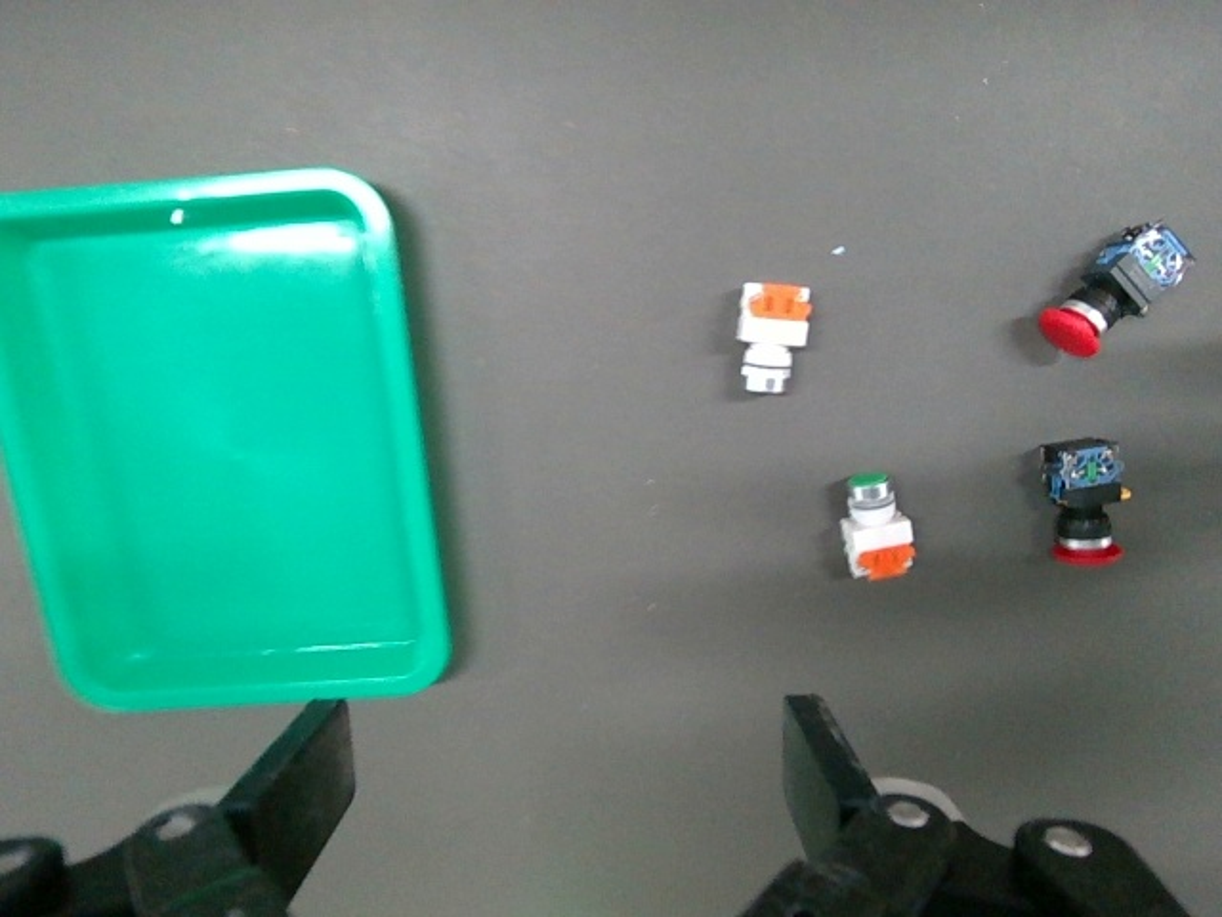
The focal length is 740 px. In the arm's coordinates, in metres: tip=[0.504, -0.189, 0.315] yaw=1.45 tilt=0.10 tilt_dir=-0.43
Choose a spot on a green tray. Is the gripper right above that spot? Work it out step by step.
Green tray: at (210, 425)
Where the gripper would land: (616, 472)
Error right in the picture ≈ -0.263 m
Error up in the picture ≈ 0.035 m
Picture right, in the arm's axes = (cos(yaw), sin(yaw)) = (cos(1.45), sin(1.45)) = (0.121, 0.993)
Picture up, in the arm's axes = (-sin(yaw), cos(yaw)) = (-0.993, 0.121)
Move = error right · picture right + error up · picture up = -0.263 · (0.121, 0.993) + 0.035 · (-0.993, 0.121) = (-0.067, -0.257) m
Target = tip + move = (0.504, -0.189) + (-0.067, -0.257) = (0.437, -0.446) m
Distance to move = √((-0.067)² + (-0.257)²) = 0.266 m
Lined up (within 0.02 m)? 0.266 ≥ 0.02, so no
